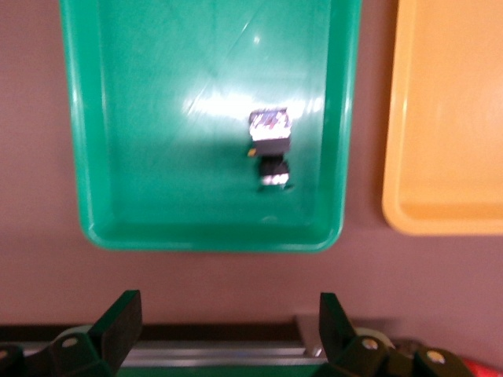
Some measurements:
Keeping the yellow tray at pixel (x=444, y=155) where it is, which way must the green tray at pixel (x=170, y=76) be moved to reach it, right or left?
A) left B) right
B)
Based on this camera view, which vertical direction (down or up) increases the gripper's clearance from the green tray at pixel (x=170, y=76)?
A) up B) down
B)
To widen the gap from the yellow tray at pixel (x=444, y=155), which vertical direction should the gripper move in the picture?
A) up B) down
B)
